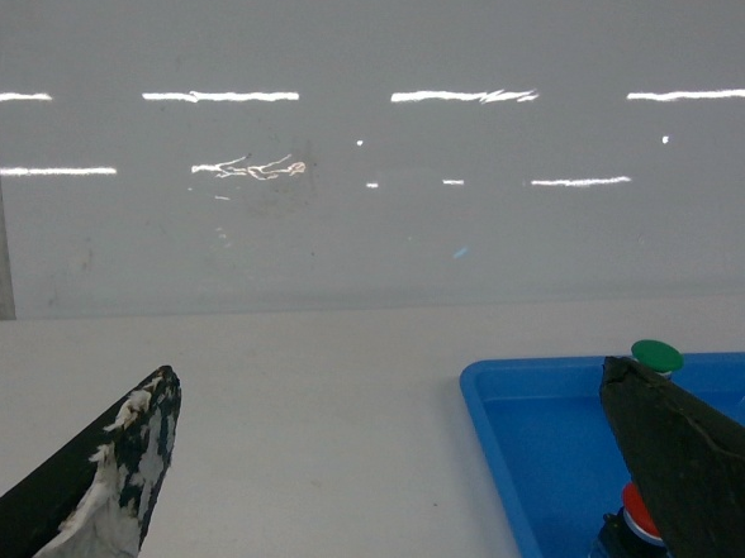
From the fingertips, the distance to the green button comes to 398 mm.
